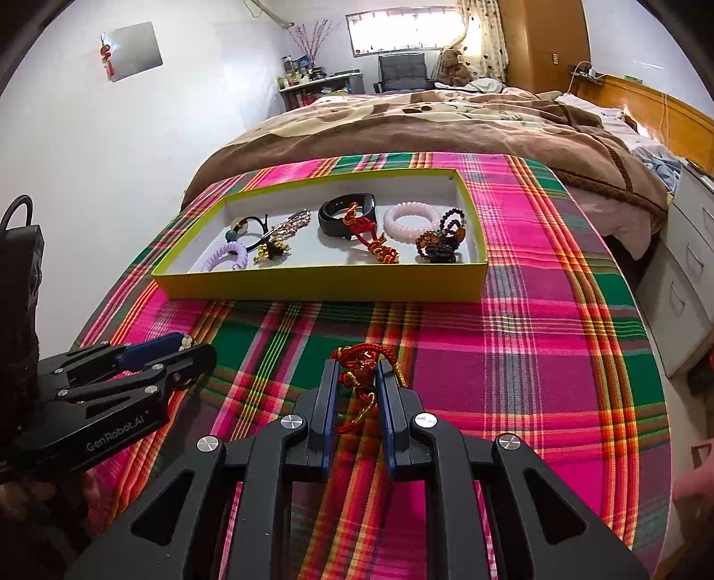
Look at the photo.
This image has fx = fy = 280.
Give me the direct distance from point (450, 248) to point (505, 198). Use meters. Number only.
0.137
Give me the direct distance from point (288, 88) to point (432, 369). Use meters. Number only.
2.866
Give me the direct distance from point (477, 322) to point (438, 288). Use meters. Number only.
0.032
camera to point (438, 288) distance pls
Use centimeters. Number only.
15.9
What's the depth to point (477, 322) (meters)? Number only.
0.155
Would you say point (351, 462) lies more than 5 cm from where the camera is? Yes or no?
Yes
